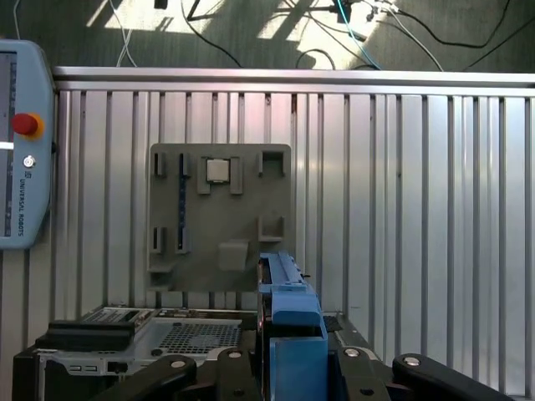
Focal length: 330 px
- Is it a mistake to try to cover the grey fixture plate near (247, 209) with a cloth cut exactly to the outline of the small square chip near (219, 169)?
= yes
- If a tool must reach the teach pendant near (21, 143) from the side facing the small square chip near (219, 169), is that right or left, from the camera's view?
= right
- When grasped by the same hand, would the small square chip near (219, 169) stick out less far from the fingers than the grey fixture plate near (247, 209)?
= yes
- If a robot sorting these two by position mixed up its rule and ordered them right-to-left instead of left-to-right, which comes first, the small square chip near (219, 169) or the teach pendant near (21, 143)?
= the small square chip
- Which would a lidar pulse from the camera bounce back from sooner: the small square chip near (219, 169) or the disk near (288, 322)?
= the disk
